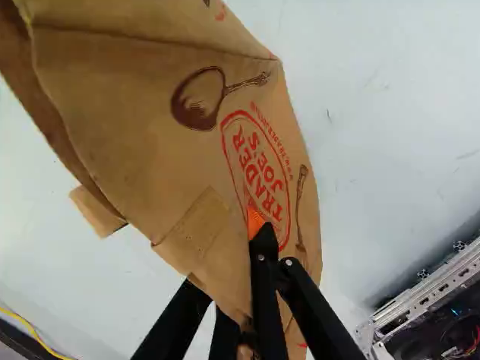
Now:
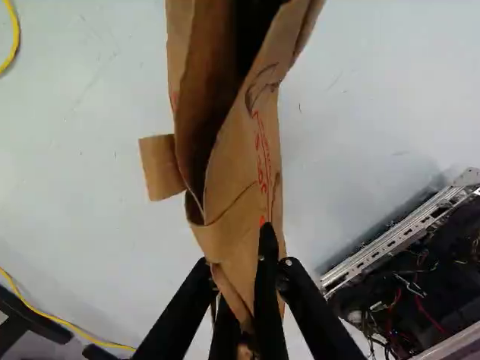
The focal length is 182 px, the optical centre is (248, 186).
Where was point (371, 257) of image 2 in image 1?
[439, 290]
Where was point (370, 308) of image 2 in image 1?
[442, 355]
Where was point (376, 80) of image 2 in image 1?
[429, 65]
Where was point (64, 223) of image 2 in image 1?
[74, 270]
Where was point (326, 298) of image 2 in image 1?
[383, 342]
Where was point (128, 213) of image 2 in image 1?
[138, 256]
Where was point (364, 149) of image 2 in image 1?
[419, 155]
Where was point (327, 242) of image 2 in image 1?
[376, 271]
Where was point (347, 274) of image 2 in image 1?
[408, 313]
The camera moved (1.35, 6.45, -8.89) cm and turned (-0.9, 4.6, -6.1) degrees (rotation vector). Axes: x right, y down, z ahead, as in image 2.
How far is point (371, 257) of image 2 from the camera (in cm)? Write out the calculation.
In image 1: (439, 290)
Lens distortion: too large to triangulate
Depth ≈ 50.0 cm
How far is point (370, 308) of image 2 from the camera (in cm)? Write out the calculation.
In image 1: (442, 355)
Lens distortion: too large to triangulate
Depth ≈ 47.2 cm
